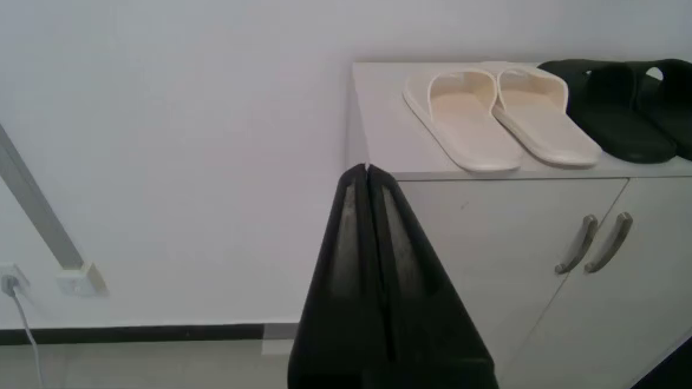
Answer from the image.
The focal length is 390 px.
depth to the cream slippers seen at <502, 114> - 36 cm
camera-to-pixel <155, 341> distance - 83 cm
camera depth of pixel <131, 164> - 55 cm
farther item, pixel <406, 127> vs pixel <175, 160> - pixel <175, 160>
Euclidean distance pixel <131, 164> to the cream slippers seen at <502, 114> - 50 cm
